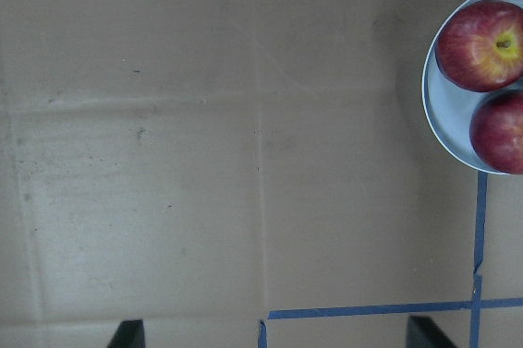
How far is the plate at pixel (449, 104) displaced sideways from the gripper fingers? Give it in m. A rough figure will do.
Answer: Something like 0.19 m to the right.
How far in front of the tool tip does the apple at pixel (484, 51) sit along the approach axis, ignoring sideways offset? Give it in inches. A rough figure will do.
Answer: Something like 8 in.
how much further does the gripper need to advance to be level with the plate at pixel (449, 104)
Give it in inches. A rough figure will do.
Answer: Approximately 11 in.
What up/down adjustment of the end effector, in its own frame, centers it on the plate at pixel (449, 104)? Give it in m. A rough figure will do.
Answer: The gripper should go 0.10 m up.
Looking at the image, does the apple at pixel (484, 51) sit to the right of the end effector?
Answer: Yes.
